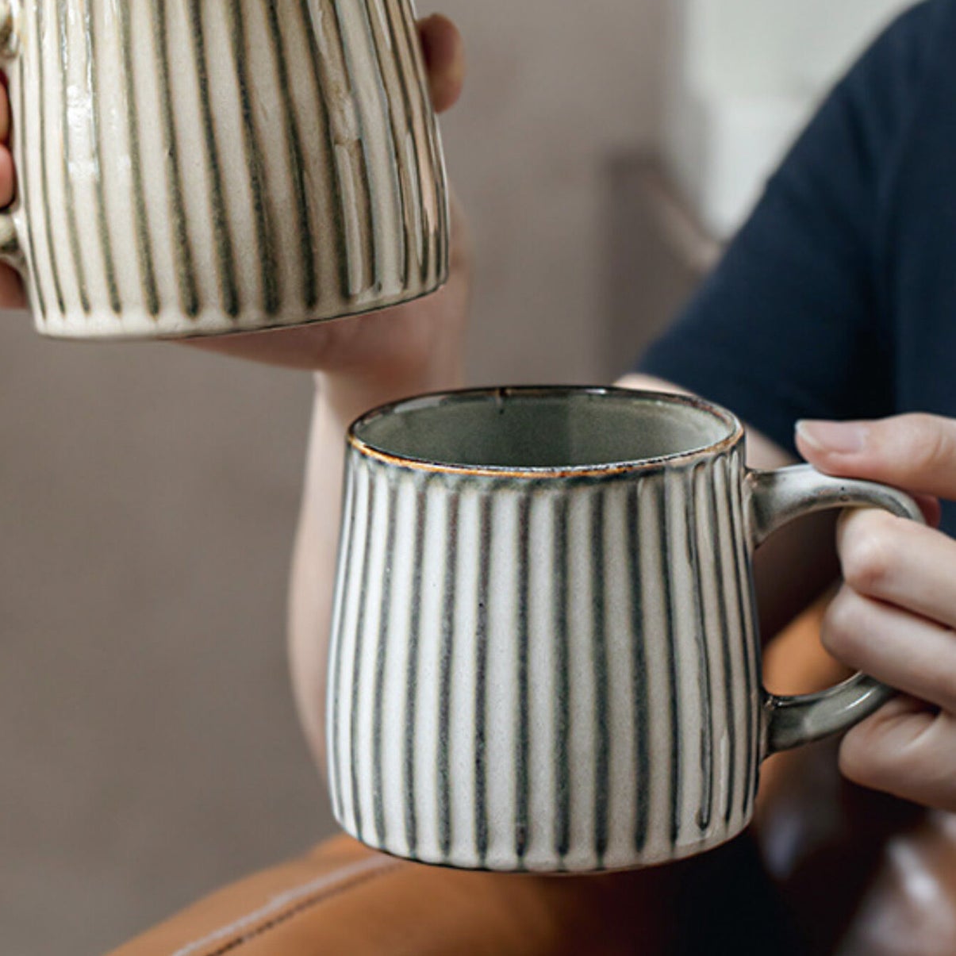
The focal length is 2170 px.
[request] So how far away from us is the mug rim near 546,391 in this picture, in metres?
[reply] 0.480 metres
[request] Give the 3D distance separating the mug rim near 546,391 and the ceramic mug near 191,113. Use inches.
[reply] 4.0 inches
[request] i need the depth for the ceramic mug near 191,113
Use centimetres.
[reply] 44.6 centimetres
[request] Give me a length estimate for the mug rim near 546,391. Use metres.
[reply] 0.081 metres
